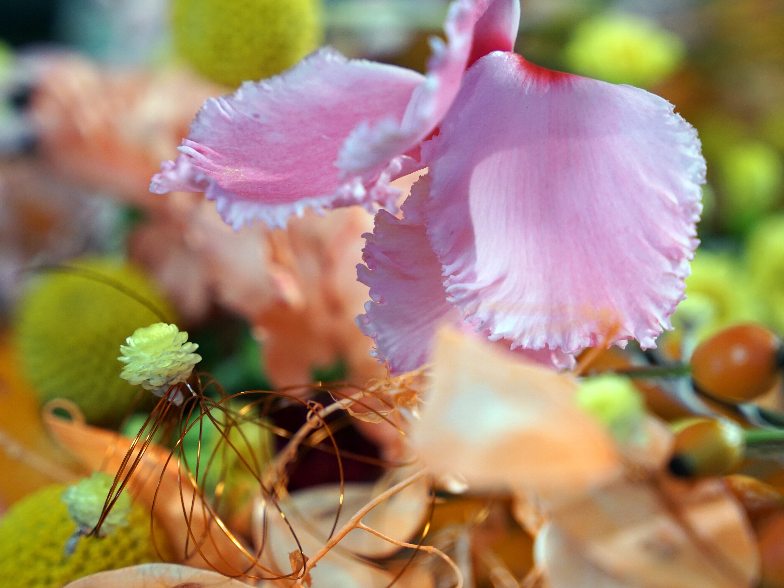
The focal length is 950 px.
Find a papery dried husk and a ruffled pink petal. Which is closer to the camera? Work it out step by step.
Papery dried husk: pixel (149, 494), depth ≈ 16.0 cm
Ruffled pink petal: pixel (563, 205), depth ≈ 13.2 cm
Compare the depths: 13.2 < 16.0
Closer: ruffled pink petal
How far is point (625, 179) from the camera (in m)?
0.13
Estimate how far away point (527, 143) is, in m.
0.13
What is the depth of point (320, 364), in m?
0.21
